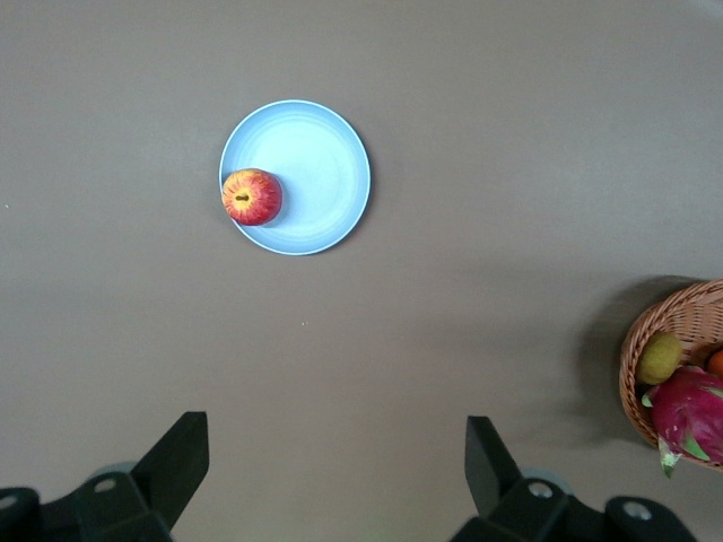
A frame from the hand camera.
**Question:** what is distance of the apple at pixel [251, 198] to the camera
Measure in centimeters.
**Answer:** 54.3 centimeters

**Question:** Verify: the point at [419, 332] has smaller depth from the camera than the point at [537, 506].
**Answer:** no

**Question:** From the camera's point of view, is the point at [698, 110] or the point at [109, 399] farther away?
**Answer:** the point at [109, 399]

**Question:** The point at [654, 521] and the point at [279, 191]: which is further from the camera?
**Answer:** the point at [279, 191]

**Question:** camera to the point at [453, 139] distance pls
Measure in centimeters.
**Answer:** 57.4 centimeters

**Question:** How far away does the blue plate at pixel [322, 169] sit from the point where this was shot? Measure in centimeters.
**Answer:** 58.2 centimeters

